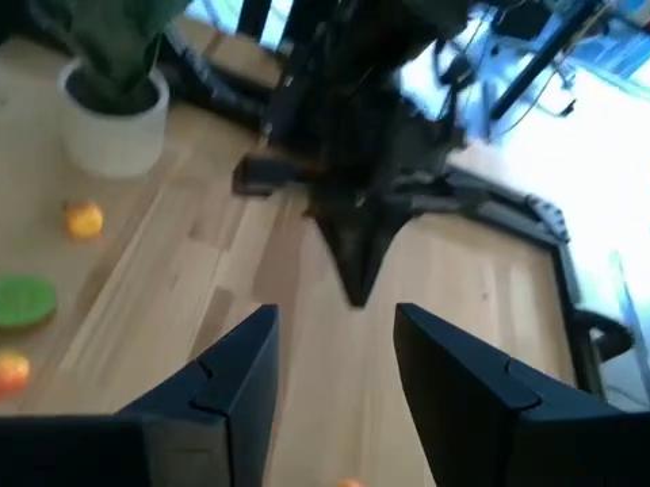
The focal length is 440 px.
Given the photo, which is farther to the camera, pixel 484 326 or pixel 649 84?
pixel 649 84

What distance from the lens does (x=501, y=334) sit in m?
0.500

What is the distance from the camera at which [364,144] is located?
290mm

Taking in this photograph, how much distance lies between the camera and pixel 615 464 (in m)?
0.043

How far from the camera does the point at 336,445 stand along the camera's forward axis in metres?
0.362

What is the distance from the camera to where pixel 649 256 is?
2455 mm

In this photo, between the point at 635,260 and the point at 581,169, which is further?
the point at 581,169

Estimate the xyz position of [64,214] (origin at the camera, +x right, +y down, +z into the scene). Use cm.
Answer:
(-22.5, -2.5, 36.6)

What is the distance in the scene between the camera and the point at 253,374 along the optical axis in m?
0.072

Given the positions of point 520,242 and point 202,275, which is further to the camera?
point 520,242

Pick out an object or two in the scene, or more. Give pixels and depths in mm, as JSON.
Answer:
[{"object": "orange-red fruit", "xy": [0, 376], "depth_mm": 279}, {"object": "potted green plant", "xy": [111, 115], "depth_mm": 392}]

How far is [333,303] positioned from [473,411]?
0.373 meters

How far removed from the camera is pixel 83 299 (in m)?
0.350

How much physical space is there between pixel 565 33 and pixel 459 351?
2.601 meters

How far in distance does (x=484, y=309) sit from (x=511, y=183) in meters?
0.233

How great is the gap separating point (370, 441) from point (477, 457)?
0.336 metres

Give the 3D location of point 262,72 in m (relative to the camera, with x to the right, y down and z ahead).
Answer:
(-0.086, -0.232, 0.591)

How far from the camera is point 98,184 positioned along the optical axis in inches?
16.34
